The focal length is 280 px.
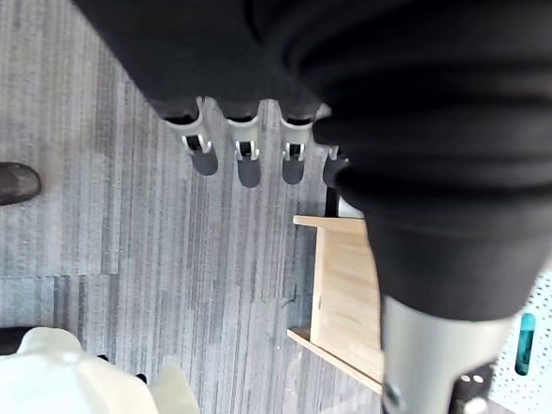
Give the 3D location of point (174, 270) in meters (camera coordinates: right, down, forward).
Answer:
(-0.227, 0.143, 0.627)

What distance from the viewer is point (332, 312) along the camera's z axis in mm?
679

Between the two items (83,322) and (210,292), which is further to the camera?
(210,292)

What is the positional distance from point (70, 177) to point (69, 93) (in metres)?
0.15

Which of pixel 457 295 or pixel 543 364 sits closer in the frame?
pixel 457 295

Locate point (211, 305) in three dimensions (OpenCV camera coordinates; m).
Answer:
(-0.157, 0.241, 0.680)

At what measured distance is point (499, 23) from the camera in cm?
3.8

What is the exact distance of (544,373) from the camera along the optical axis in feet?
1.23

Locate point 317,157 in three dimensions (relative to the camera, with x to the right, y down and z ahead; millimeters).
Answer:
(124, -146, 840)

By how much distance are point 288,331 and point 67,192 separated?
0.64 metres

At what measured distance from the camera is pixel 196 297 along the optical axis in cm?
65.8

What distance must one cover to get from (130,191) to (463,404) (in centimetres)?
62.0

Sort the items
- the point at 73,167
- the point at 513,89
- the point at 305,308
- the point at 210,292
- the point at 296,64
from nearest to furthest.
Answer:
the point at 513,89 → the point at 296,64 → the point at 73,167 → the point at 210,292 → the point at 305,308

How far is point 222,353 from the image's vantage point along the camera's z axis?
27.61 inches

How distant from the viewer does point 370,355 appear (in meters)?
0.59

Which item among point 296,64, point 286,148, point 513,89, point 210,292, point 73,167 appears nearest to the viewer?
point 513,89

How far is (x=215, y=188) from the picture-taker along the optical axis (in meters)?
0.67

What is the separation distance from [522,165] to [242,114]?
0.366 ft

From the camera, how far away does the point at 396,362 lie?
2.43 inches

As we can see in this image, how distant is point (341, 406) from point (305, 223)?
709mm

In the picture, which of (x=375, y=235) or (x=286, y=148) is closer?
(x=375, y=235)

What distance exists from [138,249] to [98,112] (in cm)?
27.3

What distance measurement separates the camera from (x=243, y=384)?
29.20 inches
